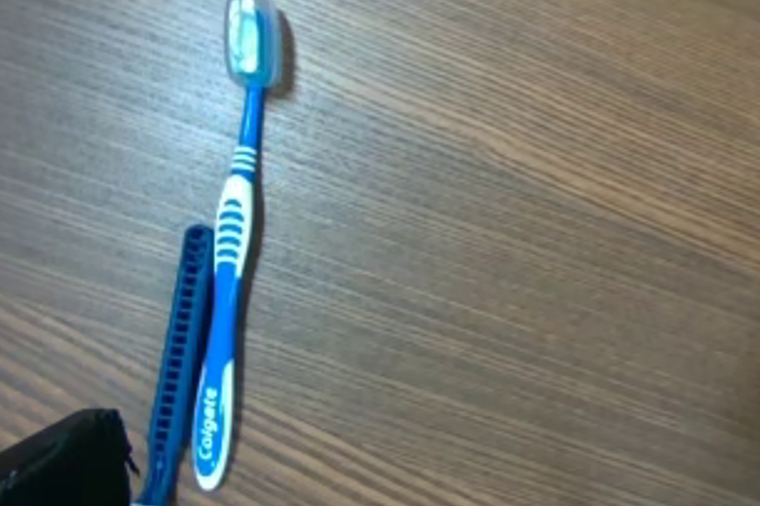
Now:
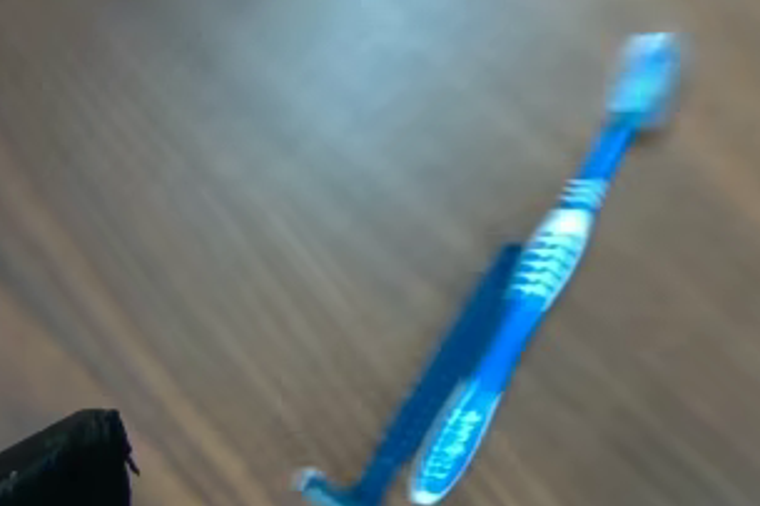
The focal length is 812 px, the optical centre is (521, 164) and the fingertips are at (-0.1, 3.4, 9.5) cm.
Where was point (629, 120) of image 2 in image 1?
[253, 82]
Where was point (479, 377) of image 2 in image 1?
[209, 355]
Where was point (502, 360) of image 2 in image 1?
[223, 330]
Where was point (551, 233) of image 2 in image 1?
[224, 201]
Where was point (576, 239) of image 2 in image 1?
[242, 203]
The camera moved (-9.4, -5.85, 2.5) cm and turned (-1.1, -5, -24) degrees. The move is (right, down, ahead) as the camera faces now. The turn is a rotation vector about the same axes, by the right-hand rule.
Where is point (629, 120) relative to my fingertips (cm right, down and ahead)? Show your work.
In image 1: (253, 82)
Lens distortion: small
Corrected for the turn = (253, 82) rotated by (1.1, 5, 24) degrees = (385, -17)
Parallax in x = 385 − 629 = -244 px
Pixels from centre = 385 − 521 = -136 px
Depth = (focal length × move right − pixels from centre × move ahead) ÷ parallax = (812 × (-9.4) − (-136) × 2.5) ÷ (-244) = (-7632.8 − (-340)) ÷ (-244) = -7292.8 ÷ (-244) = 29.9 cm
Right of the camera = (x − centre x) × depth ÷ focal length = (629 − 521) × 29.9 ÷ 812 = 4.0 cm
Down from the camera = (y − centre y) × depth ÷ focal length = (120 − 164) × 29.9 ÷ 812 = -1.6 cm
From the fingertips = (right, down, depth) − fingertips = (4.0, -1.6, 29.9) − (-0.1, 3.4, 9.5) = (4.1, -5.0, 20.4) cm
Is that point where the fingertips would close? no
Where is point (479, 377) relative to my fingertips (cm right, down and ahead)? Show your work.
In image 1: (209, 355)
Lens distortion: small
Corrected for the turn = (209, 355) rotated by (1.1, 5, 24) degrees = (242, 209)
Parallax in x = 242 − 479 = -237 px
Pixels from centre = 242 − 521 = -279 px
Depth = (focal length × move right − pixels from centre × move ahead) ÷ parallax = (812 × (-9.4) − (-279) × 2.5) ÷ (-237) = (-7632.8 − (-697.5)) ÷ (-237) = -6935.3 ÷ (-237) = 29.3 cm
Right of the camera = (x − centre x) × depth ÷ focal length = (479 − 521) × 29.3 ÷ 812 = -1.5 cm
Down from the camera = (y − centre y) × depth ÷ focal length = (377 − 164) × 29.3 ÷ 812 = 7.7 cm
From the fingertips = (right, down, depth) − fingertips = (-1.5, 7.7, 29.3) − (-0.1, 3.4, 9.5) = (-1.4, 4.3, 19.8) cm
Is that point where the fingertips would close? no
